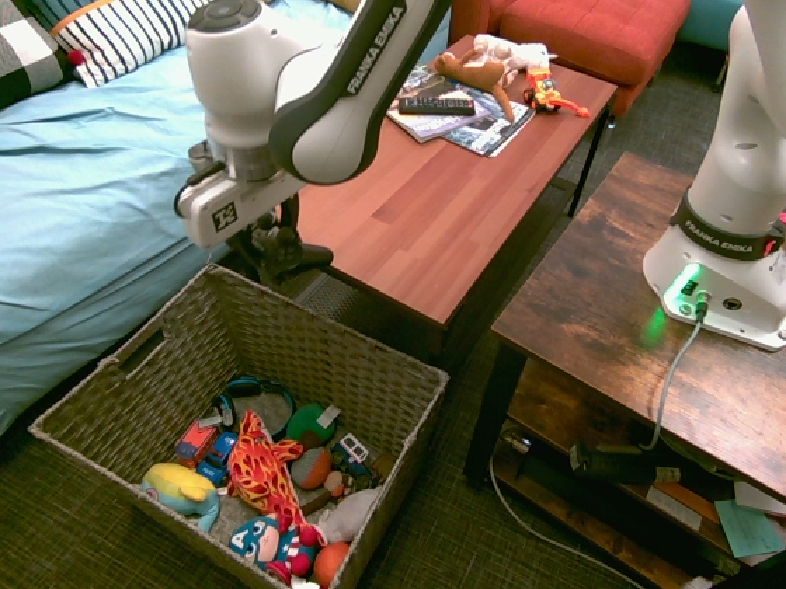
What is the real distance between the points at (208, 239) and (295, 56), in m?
0.235
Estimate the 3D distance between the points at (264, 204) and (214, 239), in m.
0.075
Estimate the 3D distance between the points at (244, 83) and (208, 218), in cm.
16.8
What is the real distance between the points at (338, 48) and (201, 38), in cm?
12.8
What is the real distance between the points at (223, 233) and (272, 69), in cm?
21.1
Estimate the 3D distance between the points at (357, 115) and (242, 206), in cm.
23.5
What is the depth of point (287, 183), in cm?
69.5
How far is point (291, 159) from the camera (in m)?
0.518
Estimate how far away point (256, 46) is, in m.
0.518
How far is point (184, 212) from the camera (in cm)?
60.5
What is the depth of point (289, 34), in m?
0.536
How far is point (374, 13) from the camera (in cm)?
44.8
